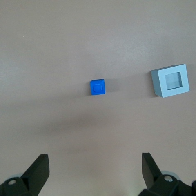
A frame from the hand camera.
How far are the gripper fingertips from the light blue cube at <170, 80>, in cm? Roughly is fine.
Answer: 43 cm
